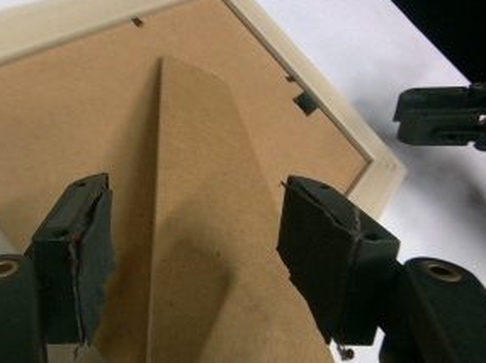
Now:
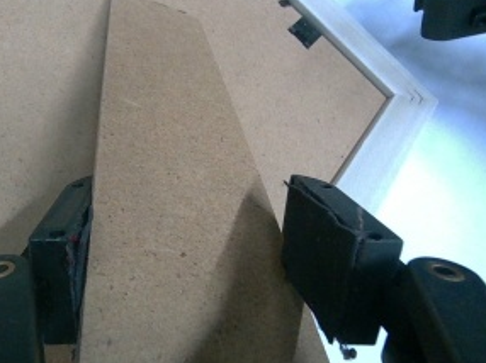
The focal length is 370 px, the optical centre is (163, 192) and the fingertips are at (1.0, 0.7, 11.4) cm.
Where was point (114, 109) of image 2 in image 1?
[168, 149]
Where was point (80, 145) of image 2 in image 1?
[133, 168]
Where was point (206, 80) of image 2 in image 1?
[233, 130]
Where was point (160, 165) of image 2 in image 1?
[201, 191]
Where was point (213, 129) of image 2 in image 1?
[239, 168]
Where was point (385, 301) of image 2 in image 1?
[382, 301]
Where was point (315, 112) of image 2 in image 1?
[312, 166]
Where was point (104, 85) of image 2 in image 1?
[160, 130]
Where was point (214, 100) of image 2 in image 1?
[240, 146]
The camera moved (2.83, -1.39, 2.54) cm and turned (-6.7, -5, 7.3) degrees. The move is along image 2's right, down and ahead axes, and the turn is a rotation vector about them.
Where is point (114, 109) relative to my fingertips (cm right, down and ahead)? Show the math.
Same point in image 1: (168, 149)
Lens distortion: small
With the camera's turn undone = (168, 149) rotated by (6.7, 5, -7.3) degrees = (192, 102)
Parallax in x = 192 - 114 = 78 px
Pixels from centre = 192 - 163 = 29 px
Depth = (focal length * move right - pixels from centre * move ahead) / parallax = (370 * 2.83 - 29 * 2.54) / 78 = (1047.1 - 73.66) / 78 = 973.44 / 78 = 12.5 cm
Right of the camera = (x - centre x) * depth / focal length = (114 - 163) * 12.5 / 370 = -1.7 cm
Down from the camera = (y - centre y) * depth / focal length = (109 - 192) * 12.5 / 370 = -2.8 cm
Offset = (right, down, depth) - fingertips = (-1.7, -2.8, 12.5) - (1.0, 0.7, 11.4) = (-2.7, -3.5, 1.1) cm
Is that point where the fingertips would close? no
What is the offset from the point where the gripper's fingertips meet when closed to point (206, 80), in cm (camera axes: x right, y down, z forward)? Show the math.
Same point in image 1: (233, 130)
Lens distortion: small
With the camera's turn undone = (233, 130) rotated by (6.7, 5, -7.3) degrees = (258, 72)
Parallax in x = 258 - 206 = 52 px
Pixels from centre = 258 - 163 = 95 px
Depth = (focal length * move right - pixels from centre * move ahead) / parallax = (370 * 2.83 - 95 * 2.54) / 52 = (1047.1 - 241.3) / 52 = 805.8 / 52 = 15.5 cm
Right of the camera = (x - centre x) * depth / focal length = (206 - 163) * 15.5 / 370 = 1.8 cm
Down from the camera = (y - centre y) * depth / focal length = (80 - 192) * 15.5 / 370 = -4.7 cm
Offset = (right, down, depth) - fingertips = (1.8, -4.7, 15.5) - (1.0, 0.7, 11.4) = (0.8, -5.4, 4.1) cm
Is that point where the fingertips would close? no
